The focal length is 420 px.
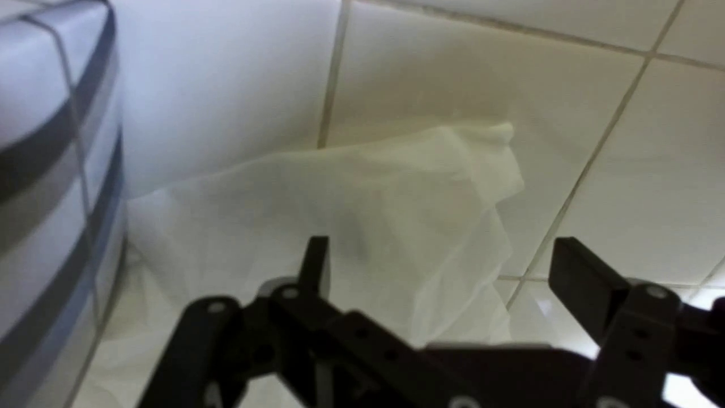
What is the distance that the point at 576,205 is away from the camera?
7.29 inches

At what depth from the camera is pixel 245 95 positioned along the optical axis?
0.137 metres

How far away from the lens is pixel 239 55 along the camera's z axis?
13.0 cm

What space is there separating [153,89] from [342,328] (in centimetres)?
9.8

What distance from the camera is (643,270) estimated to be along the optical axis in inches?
8.58

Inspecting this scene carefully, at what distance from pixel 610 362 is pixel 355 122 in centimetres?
10.4

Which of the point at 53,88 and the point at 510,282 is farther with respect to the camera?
the point at 510,282

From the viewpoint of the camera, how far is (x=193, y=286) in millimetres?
175

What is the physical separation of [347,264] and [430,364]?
3.59 inches

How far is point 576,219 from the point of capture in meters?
0.190

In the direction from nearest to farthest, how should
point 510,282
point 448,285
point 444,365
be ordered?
point 444,365 < point 448,285 < point 510,282

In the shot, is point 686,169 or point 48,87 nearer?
point 48,87

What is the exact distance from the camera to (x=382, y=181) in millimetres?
146

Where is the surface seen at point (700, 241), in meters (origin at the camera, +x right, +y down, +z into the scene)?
(0.170, 0.018, 0.211)

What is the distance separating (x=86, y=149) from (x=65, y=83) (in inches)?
0.80

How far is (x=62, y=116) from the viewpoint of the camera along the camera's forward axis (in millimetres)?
94

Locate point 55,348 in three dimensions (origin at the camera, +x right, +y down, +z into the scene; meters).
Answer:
(-0.082, 0.038, 0.110)

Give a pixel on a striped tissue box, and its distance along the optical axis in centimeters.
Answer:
(56,170), 9.5 centimeters

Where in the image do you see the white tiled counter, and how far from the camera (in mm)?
(566, 114), 158 mm
